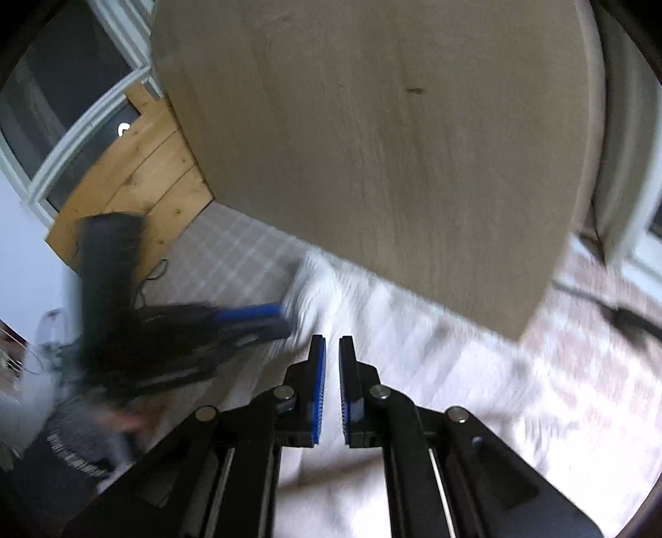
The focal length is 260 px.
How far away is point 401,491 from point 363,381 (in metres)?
0.05

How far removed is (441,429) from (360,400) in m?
0.03

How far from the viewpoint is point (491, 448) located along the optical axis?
0.162ft

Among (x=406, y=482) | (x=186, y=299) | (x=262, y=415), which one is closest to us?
(x=406, y=482)

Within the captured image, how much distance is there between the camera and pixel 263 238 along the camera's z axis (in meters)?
0.29

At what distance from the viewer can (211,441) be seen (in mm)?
55

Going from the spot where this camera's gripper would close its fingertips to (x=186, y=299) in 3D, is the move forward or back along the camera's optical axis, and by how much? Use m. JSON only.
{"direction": "forward", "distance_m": 0.170}

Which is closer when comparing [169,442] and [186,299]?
[169,442]

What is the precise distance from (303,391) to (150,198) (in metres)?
0.52

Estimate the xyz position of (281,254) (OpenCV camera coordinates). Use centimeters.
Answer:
(-5.2, -2.4, 25.9)

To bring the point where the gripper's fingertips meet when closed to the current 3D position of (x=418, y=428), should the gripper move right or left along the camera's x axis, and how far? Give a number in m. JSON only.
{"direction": "right", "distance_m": 0.023}

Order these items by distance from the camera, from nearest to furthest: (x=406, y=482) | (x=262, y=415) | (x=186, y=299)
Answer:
(x=406, y=482) < (x=262, y=415) < (x=186, y=299)

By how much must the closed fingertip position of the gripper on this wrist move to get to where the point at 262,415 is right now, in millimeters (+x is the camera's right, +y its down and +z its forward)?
(-22, 5, -62)

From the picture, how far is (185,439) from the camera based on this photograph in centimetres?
5.4

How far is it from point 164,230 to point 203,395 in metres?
0.39

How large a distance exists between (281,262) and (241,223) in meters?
0.13

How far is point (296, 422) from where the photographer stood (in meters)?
0.07

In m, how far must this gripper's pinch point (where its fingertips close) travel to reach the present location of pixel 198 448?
0.09

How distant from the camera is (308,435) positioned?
66 mm

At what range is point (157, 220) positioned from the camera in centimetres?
42.4

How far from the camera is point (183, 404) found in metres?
0.20

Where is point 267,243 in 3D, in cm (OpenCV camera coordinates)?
(-7.4, -3.8, 28.2)

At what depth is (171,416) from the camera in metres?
0.20

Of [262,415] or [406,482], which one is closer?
[406,482]

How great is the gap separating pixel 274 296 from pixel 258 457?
0.18 metres

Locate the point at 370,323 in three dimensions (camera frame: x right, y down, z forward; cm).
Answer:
(2.8, 3.4, 18.5)

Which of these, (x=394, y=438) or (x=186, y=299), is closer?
(x=394, y=438)
